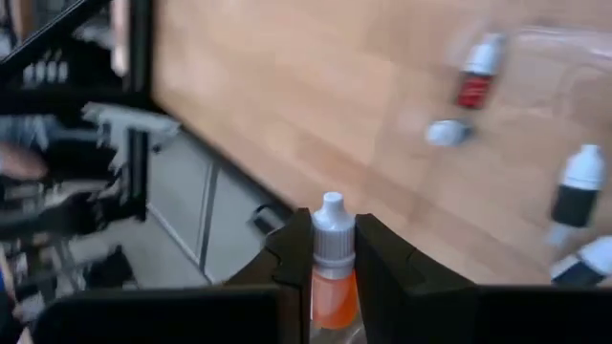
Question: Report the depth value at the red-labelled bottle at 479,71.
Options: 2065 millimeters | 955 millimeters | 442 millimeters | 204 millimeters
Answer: 204 millimeters

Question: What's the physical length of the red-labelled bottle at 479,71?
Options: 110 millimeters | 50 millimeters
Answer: 50 millimeters

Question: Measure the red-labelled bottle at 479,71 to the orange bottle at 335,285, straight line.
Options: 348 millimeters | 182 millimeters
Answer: 182 millimeters

